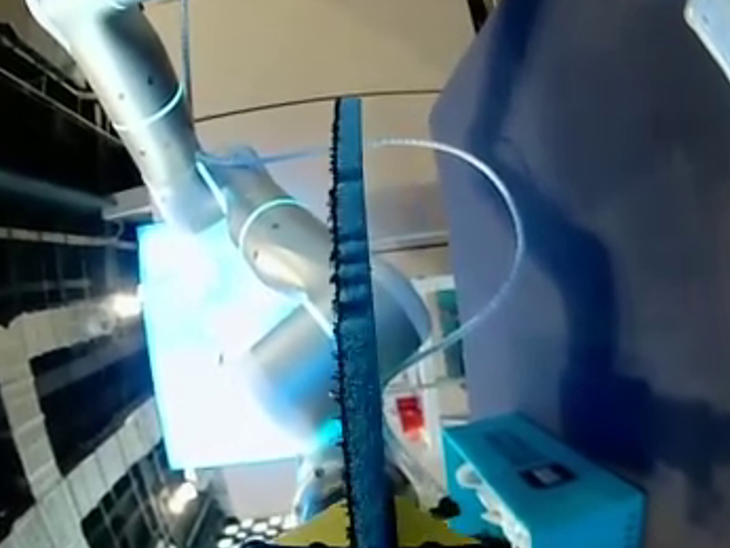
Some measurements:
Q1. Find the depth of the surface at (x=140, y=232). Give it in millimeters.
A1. About 1702 millimeters

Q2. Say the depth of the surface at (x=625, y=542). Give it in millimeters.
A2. About 345 millimeters

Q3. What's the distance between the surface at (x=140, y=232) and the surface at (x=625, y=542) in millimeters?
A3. About 1879 millimeters

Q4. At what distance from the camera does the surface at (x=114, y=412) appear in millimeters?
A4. About 4898 millimeters

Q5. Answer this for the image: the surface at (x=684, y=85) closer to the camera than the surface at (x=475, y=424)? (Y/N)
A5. Y

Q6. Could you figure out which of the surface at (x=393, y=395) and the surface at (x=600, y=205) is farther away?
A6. The surface at (x=393, y=395)

